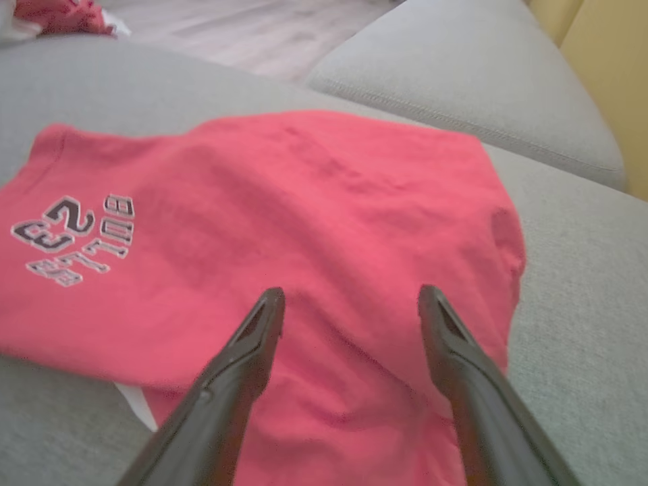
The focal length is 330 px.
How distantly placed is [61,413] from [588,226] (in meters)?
0.361

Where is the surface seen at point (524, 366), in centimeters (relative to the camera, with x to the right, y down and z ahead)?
(10.4, 6.4, 16.0)

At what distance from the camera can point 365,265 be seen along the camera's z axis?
0.119m

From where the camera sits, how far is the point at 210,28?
1.739m

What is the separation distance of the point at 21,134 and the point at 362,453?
0.303 m

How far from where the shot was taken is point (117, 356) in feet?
0.427

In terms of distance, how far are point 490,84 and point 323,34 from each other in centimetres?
168.1

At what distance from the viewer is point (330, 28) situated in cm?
206.9

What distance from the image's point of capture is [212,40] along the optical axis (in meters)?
1.619

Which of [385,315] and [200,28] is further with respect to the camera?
[200,28]

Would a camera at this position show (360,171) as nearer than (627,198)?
Yes

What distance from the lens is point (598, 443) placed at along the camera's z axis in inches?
5.43

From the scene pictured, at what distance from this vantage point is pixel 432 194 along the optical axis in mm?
133

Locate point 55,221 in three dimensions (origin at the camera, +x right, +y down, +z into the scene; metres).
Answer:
(-0.143, -0.011, 0.184)

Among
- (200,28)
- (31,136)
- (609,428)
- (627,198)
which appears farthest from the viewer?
(200,28)

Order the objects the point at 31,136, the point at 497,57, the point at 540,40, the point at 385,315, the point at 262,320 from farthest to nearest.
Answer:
the point at 540,40, the point at 497,57, the point at 31,136, the point at 385,315, the point at 262,320

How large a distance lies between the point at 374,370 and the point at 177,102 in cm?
28.5

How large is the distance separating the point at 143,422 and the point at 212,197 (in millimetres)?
100

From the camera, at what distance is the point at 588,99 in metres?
0.630

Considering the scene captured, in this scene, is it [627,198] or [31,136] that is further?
[627,198]

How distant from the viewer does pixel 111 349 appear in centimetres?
13.2

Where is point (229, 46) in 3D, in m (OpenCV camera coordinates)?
(-0.424, -0.887, 1.592)

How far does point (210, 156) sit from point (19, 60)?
0.327 metres
